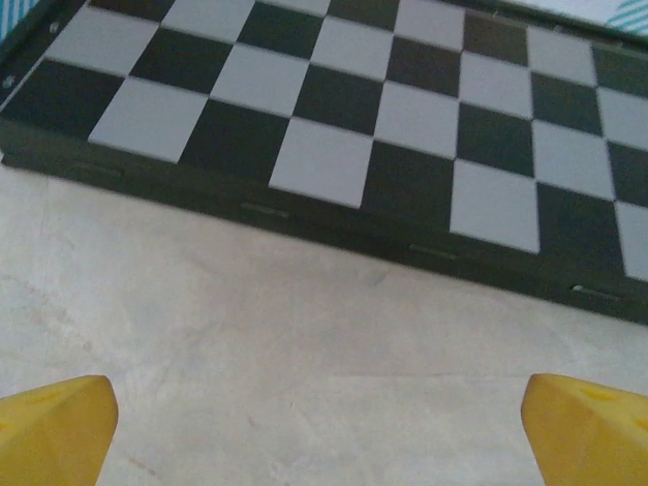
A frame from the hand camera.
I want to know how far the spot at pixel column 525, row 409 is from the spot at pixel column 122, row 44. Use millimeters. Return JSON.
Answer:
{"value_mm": 223}
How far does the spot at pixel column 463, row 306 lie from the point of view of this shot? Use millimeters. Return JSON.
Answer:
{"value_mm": 201}
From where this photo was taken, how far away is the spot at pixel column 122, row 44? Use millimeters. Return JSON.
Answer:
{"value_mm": 195}
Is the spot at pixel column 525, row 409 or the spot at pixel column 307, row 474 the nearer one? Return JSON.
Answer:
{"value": "spot at pixel column 525, row 409"}
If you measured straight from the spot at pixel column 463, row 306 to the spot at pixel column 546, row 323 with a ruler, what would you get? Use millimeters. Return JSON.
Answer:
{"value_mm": 43}
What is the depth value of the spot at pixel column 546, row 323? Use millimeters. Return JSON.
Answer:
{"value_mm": 204}
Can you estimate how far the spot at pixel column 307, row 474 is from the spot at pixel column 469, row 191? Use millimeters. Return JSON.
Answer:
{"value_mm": 137}
